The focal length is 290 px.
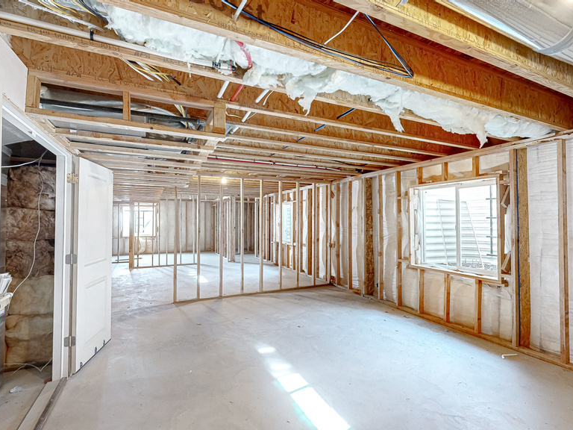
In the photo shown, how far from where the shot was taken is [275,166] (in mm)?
4782

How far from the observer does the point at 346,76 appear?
5.76ft

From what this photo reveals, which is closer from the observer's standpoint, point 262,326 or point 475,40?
point 475,40

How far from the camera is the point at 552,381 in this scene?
8.39 ft

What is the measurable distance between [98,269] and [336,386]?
8.63 ft

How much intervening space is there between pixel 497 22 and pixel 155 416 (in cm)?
304

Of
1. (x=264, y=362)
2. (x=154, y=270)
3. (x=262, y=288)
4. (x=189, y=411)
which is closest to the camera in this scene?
(x=189, y=411)

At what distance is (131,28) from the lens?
1.33 meters

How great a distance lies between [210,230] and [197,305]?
689cm

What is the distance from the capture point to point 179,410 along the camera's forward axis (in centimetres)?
209

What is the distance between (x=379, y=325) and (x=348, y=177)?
2.99 metres

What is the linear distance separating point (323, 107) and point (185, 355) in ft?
9.20

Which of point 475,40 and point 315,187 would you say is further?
point 315,187

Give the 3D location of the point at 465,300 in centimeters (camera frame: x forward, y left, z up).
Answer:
(378, -233, -111)

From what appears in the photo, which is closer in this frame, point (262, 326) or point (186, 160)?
point (186, 160)

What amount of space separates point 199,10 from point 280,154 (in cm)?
297

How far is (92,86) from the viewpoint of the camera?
5.93 feet

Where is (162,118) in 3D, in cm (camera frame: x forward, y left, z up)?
(222, 98, 76)

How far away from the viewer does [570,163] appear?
9.38ft

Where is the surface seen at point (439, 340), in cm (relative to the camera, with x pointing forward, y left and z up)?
(341, -179, -147)

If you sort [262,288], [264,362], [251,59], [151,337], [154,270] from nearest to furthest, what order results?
[251,59]
[264,362]
[151,337]
[262,288]
[154,270]

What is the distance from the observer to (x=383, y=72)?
166 cm

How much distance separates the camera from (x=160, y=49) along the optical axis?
4.84ft
